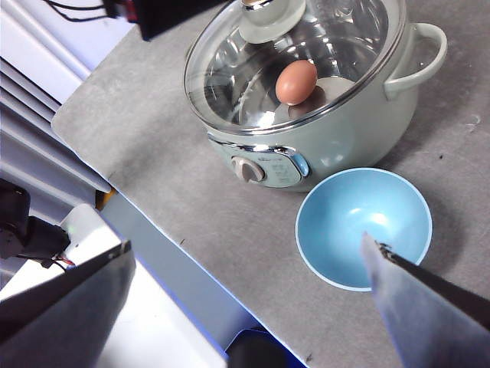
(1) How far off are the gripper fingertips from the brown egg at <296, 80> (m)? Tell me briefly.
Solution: It measures 0.299 metres.
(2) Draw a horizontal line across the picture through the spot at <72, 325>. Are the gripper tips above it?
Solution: Yes.
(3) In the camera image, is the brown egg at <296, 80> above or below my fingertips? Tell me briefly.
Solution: The brown egg at <296, 80> appears above the fingertips in the camera image.
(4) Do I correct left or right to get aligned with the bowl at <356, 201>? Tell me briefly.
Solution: right
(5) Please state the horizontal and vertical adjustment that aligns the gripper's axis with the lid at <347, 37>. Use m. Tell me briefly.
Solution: Go 0.117 metres right and 0.084 metres up.
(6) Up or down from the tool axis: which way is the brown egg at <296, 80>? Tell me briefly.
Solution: Move the gripper up.
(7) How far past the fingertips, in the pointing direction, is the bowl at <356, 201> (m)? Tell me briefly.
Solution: Roughly 0.220 metres ahead of the tips.
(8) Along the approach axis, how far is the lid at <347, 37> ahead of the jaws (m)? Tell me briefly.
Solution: 0.334 metres from the fingertips.
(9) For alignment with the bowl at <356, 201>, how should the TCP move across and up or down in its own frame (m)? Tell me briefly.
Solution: The gripper should go 0.113 metres right and 0.079 metres down.
